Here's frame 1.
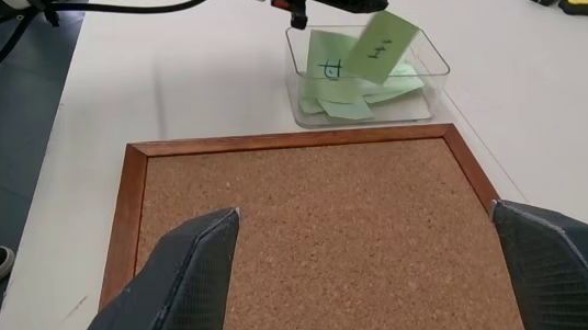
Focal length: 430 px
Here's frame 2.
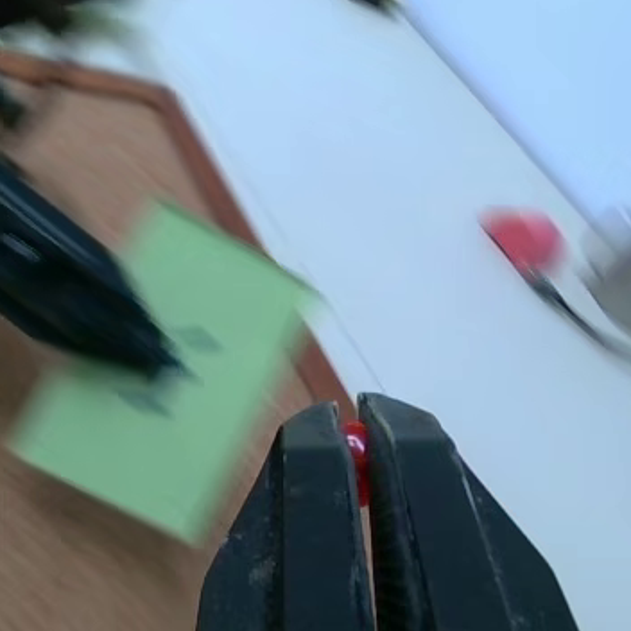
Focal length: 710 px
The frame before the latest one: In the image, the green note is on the right.
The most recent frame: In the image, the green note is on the left.
